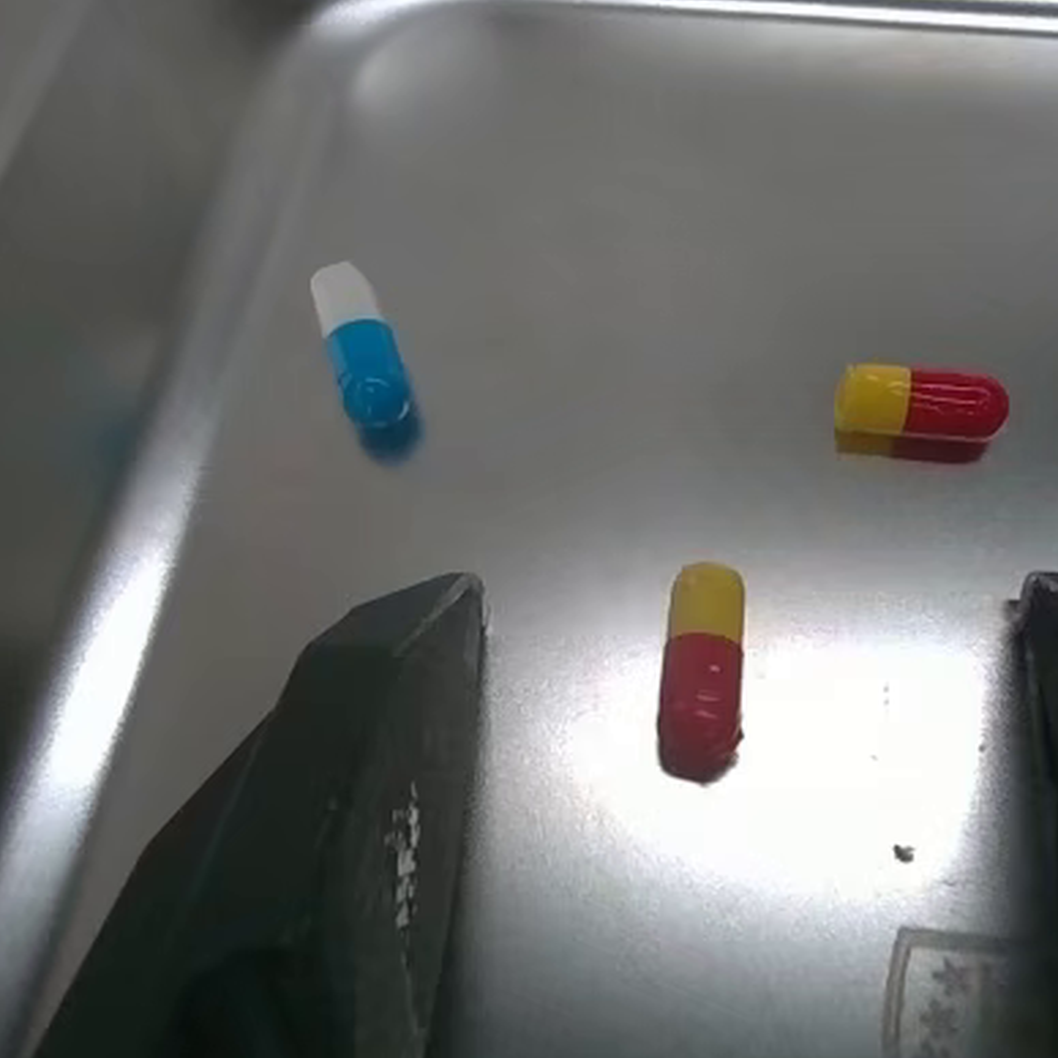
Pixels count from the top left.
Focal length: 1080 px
The longest measurement of the red-yellow capsule located at (704, 625) is around 1.9 cm.
The distance between the camera and the blue-white capsule located at (372, 380) comes out to 11.0 cm.
The estimated depth of the red-yellow capsule located at (704, 625) from the camera is 9.7 cm.
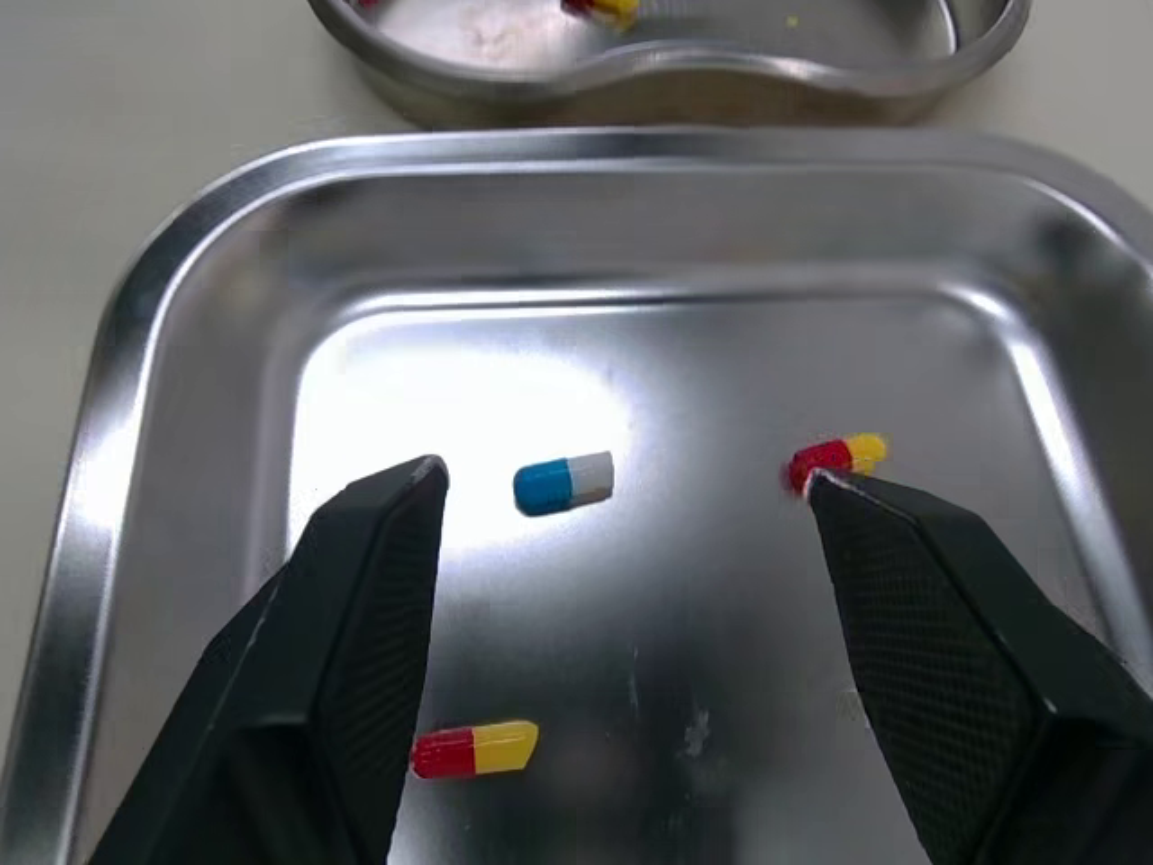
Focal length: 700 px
The longest measurement of the blue-white capsule located at (559, 485) is around 2.0 cm.
The distance between the camera and the blue-white capsule located at (559, 485) comes out to 14.0 cm.
The estimated depth of the red-yellow capsule located at (487, 748) from the camera is 11.8 cm.
